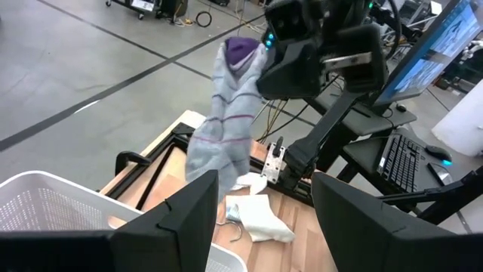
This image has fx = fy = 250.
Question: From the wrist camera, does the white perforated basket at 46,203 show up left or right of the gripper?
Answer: left

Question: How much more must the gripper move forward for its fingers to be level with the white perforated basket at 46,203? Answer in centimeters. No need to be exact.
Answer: approximately 22 centimeters

